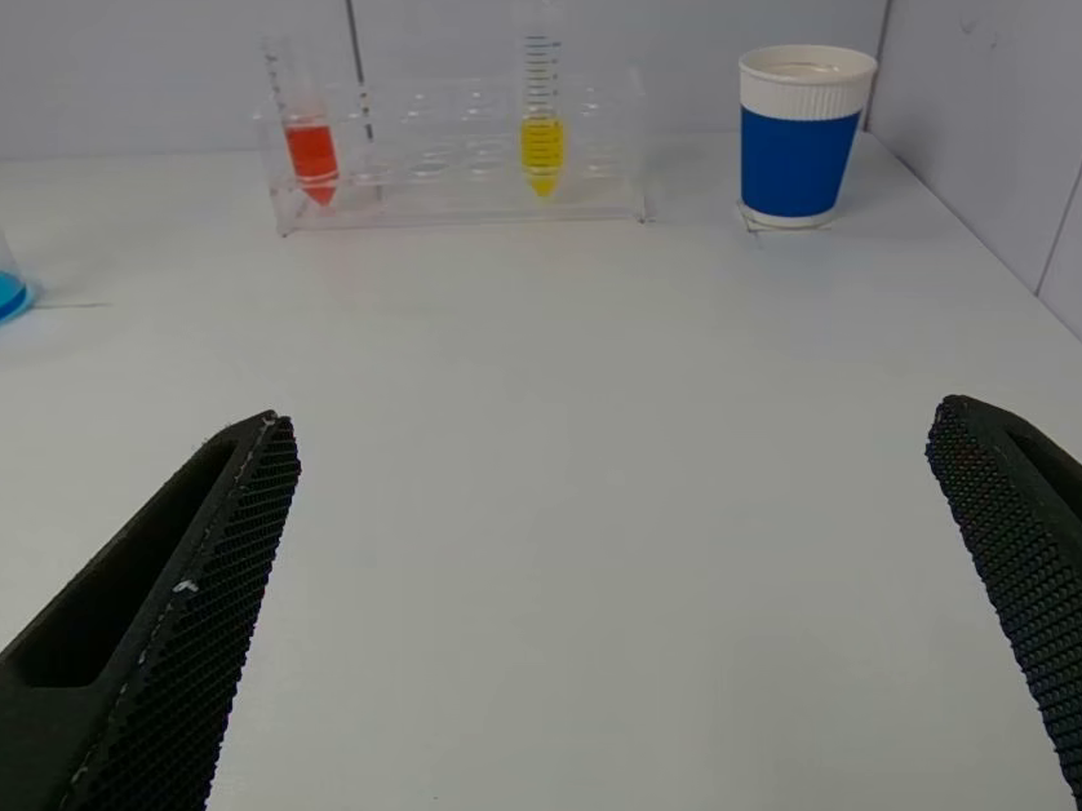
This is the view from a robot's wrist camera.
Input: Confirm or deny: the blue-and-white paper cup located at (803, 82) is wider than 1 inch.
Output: Yes.
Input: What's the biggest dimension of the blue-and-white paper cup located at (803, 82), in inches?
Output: Approx. 4.2 inches.
